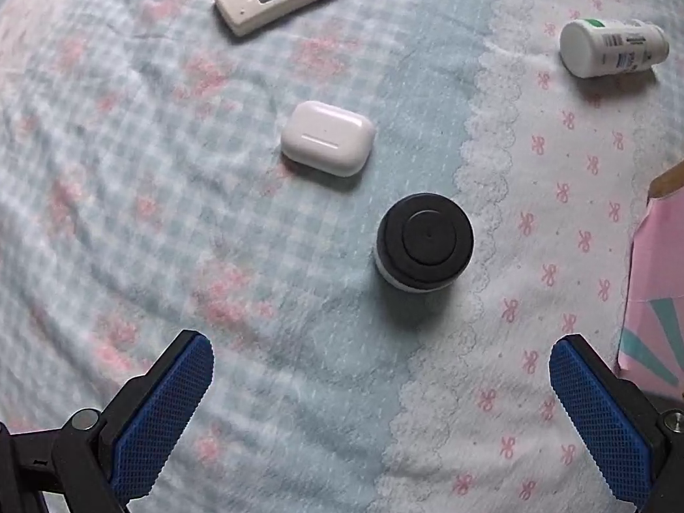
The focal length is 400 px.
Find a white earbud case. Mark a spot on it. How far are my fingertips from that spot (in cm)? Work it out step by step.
Where the fingertips would meet: pixel (383, 326), depth: about 13.1 cm
White earbud case: pixel (328, 137), depth: about 25.1 cm
Forward = object depth - fingertip depth = 25.1 - 13.1 = 12.0 cm
Right of the fingertips: about -3.5 cm
Down from the fingertips: about -8.8 cm
Distance = sqrt(forward^2 + right^2 + down^2) = sqrt(12.0^2 + (-3.5)^2 + (-8.8)^2) = 15.3 cm
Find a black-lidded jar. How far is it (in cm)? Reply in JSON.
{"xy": [424, 242], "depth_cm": 21.4}
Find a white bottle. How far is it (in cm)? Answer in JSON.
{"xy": [613, 47], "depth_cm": 26.1}
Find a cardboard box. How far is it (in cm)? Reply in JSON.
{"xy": [683, 272], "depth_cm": 20.6}
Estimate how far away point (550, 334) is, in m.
0.250
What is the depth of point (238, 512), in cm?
19.6
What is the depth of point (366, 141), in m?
0.256
